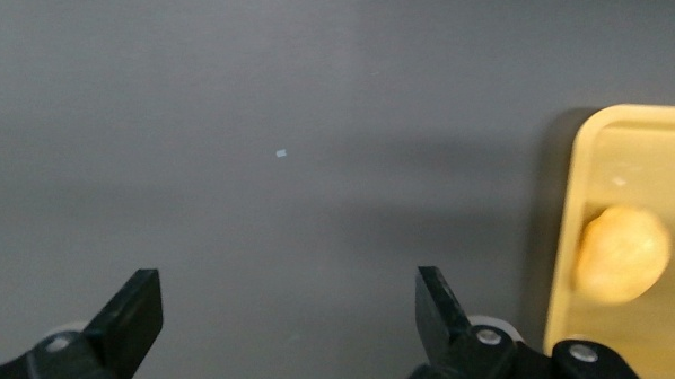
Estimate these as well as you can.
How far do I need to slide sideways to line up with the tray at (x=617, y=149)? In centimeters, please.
Approximately 29 cm to the right.
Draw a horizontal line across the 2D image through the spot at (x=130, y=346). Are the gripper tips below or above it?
The gripper tips appear above the spot at (x=130, y=346) in the 2D image.
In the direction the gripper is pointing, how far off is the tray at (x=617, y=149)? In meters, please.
Looks like 0.24 m.
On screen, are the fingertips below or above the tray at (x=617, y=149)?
In the image, the fingertips are below the tray at (x=617, y=149).
